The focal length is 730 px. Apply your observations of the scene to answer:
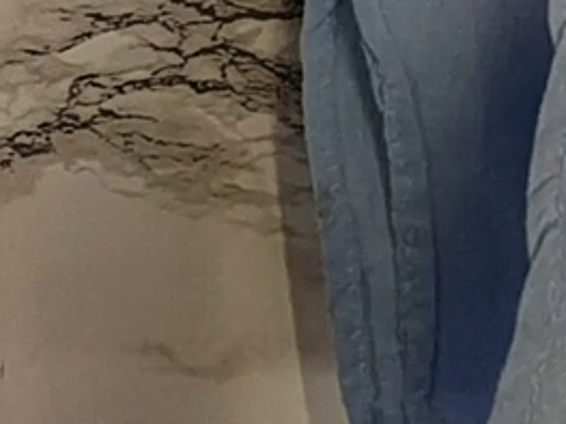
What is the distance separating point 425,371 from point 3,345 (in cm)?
8.7

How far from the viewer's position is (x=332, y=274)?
14.4 cm

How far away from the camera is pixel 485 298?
13.8cm

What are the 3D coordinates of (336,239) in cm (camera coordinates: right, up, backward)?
(1.1, -0.6, -14.5)

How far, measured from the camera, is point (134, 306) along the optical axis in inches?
5.80

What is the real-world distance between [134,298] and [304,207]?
40mm

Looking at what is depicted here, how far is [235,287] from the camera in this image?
0.15 meters

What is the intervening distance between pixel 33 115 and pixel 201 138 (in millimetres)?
39

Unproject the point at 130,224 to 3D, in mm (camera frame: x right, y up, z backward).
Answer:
(-32, -3, -150)

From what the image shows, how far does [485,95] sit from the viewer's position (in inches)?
5.73

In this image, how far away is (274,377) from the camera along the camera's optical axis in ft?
0.48

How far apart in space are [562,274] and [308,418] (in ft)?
0.19

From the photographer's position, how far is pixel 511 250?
139mm

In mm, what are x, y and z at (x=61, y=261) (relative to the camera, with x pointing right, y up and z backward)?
(-47, -10, -149)

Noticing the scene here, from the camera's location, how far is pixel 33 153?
6.02 inches

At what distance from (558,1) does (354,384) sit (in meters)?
0.09

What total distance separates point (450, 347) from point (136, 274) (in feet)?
0.21

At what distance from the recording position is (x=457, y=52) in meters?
0.15
